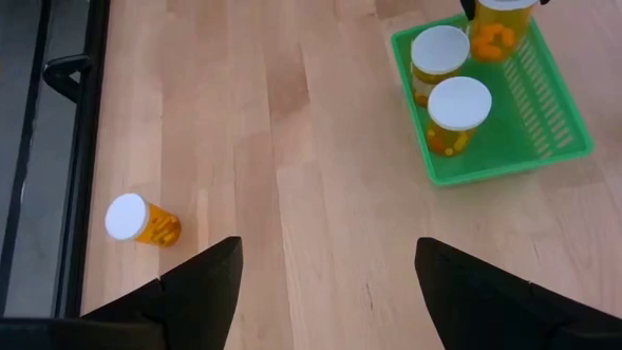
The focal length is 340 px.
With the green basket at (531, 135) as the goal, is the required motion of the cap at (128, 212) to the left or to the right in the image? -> right
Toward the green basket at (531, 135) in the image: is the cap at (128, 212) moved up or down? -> up
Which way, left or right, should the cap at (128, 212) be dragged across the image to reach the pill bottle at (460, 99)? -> right
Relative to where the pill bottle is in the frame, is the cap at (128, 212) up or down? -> down
